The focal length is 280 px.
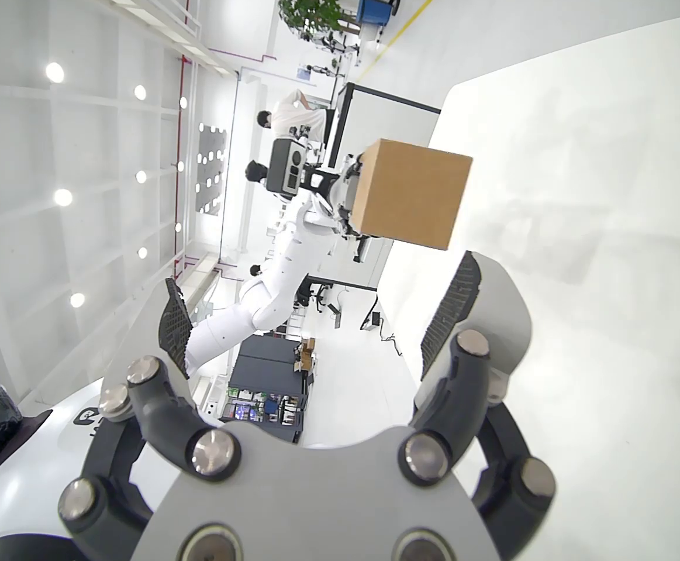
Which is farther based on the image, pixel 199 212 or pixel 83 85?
pixel 199 212

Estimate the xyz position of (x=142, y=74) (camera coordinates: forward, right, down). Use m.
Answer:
(3.974, -3.207, -3.335)

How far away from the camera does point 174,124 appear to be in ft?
16.767

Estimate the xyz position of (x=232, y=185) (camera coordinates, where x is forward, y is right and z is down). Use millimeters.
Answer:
(6152, -2532, -2183)

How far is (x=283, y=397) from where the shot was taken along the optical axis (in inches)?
196.39

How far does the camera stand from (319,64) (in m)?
5.780

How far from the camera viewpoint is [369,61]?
5.127 m

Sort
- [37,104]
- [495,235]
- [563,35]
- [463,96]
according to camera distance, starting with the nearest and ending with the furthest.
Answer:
1. [495,235]
2. [463,96]
3. [563,35]
4. [37,104]

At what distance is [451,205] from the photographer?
24.1cm

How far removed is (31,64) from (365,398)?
4969 mm

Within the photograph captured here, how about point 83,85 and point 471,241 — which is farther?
point 83,85

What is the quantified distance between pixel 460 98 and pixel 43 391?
5.451m

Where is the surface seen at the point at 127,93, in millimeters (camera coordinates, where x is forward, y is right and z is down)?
(3765, -3261, -2842)

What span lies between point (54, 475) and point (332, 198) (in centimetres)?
49.7

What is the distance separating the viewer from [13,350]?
2948mm

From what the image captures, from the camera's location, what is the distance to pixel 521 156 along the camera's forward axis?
0.410 metres

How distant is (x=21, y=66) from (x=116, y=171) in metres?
1.709

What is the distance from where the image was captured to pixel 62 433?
0.344m

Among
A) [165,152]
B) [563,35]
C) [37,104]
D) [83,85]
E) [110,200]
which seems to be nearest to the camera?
[563,35]

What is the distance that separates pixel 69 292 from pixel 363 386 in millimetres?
4160

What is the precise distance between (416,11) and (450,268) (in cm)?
402.1

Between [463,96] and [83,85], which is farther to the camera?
[83,85]

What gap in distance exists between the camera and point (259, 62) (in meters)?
5.673
